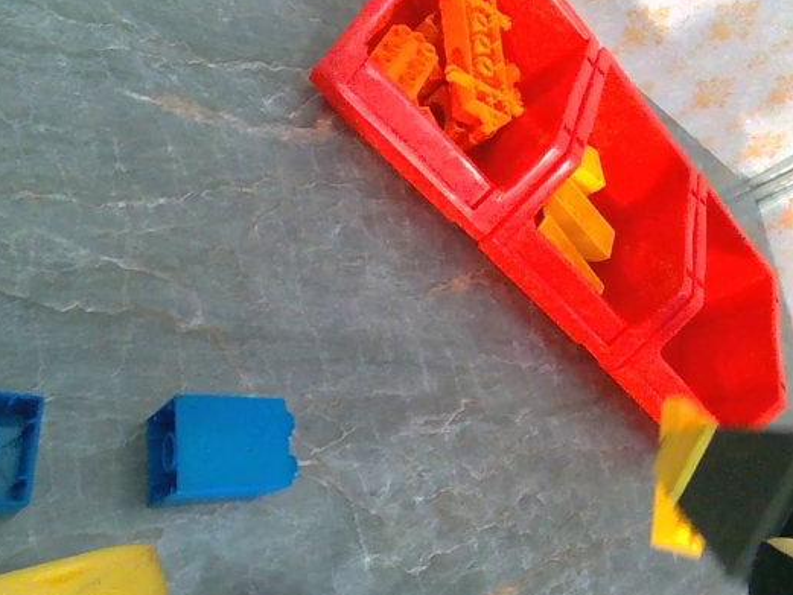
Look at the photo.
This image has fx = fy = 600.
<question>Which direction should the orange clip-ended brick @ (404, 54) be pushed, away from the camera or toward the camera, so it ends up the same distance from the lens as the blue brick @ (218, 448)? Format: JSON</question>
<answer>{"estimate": "toward the camera"}</answer>
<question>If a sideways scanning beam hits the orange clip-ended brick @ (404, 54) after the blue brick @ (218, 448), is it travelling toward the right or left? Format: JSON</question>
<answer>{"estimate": "right"}</answer>
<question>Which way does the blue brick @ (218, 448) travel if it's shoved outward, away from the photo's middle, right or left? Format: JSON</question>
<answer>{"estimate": "left"}</answer>
